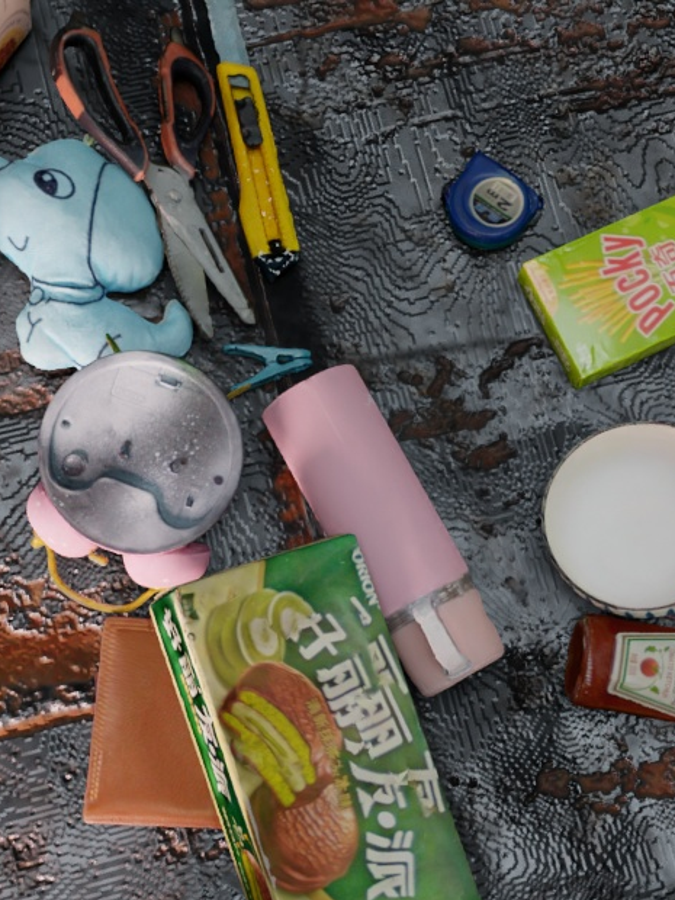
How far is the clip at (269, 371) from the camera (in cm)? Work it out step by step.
Edge pixels: (227, 393), (311, 352)
Physical size across the line of sight ≈ 5.9 cm
Apparent size = √((311 - 227)² + (393 - 352)²) = 93 px
Focal length ≈ 1330 px
Distance from the camera = focal length · physical size / apparent size = 1330 · 5.9 / 93 = 84.4 cm
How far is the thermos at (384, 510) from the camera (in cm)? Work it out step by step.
Edge pixels: (300, 380), (468, 677)
Physical size across the line of sight ≈ 20.1 cm
Apparent size = √((468 - 300)² + (677 - 380)²) = 341 px
Distance from the camera = focal length · physical size / apparent size = 1330 · 20.1 / 341 = 78.4 cm
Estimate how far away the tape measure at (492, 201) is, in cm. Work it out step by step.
Edge pixels: (453, 179), (521, 236)
Physical size across the line of sight ≈ 5.7 cm
Apparent size = √((521 - 453)² + (236 - 179)²) = 89 px
Distance from the camera = focal length · physical size / apparent size = 1330 · 5.7 / 89 = 85.2 cm
